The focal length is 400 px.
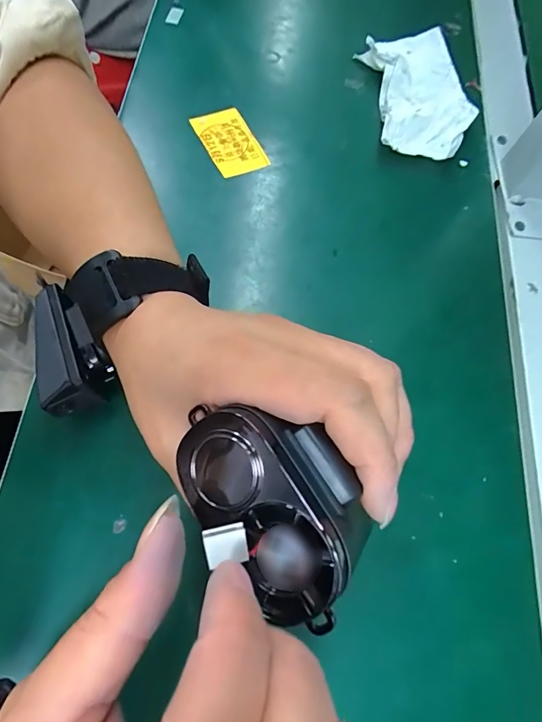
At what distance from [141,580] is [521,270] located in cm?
30.7

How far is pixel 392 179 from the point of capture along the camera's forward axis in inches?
12.19

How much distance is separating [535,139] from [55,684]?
0.385 meters

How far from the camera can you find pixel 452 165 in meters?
0.321

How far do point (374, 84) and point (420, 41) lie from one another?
49 mm

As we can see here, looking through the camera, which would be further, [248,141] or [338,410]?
[248,141]

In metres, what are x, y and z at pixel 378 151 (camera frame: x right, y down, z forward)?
(0.082, -0.162, 0.315)

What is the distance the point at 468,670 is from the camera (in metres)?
0.210

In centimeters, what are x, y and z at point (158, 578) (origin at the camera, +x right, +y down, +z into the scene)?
(-3.1, 5.9, 10.6)

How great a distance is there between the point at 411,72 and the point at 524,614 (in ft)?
1.272

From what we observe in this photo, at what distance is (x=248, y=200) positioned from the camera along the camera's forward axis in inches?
11.58

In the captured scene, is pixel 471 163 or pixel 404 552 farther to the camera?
pixel 471 163

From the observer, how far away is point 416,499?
0.231 meters

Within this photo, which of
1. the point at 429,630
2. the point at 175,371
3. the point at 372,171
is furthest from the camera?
the point at 372,171

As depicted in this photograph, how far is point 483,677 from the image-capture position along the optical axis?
0.211m

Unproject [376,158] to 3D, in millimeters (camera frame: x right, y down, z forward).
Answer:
(81, -157, 314)

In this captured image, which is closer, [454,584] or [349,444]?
[349,444]

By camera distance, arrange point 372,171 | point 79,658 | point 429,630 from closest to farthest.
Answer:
1. point 79,658
2. point 429,630
3. point 372,171

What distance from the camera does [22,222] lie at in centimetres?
22.6

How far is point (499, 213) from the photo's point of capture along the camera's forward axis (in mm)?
307

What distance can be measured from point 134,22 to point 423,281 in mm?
647

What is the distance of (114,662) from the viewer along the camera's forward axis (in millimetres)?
97

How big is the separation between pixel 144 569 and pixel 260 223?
0.239m
